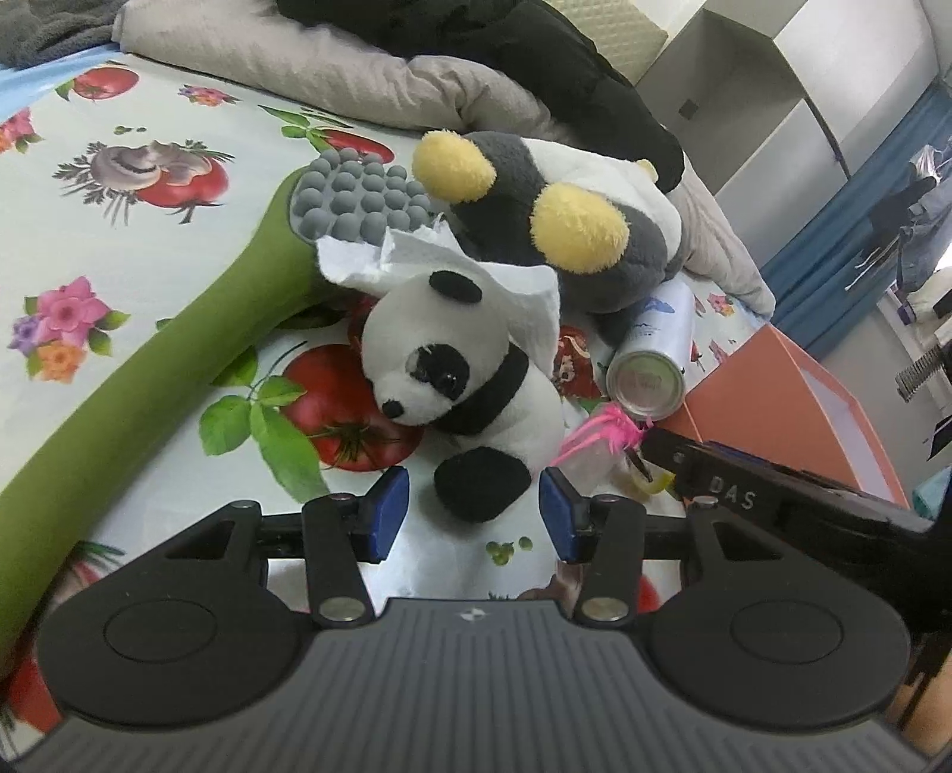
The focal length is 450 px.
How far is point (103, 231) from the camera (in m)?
0.17
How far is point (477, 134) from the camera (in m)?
0.29
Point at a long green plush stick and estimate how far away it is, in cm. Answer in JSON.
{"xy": [166, 382], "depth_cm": 13.3}
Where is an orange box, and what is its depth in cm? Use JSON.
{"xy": [772, 404], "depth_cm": 24.5}
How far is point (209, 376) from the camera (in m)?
0.15
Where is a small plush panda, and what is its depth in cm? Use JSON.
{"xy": [444, 363], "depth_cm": 15.5}
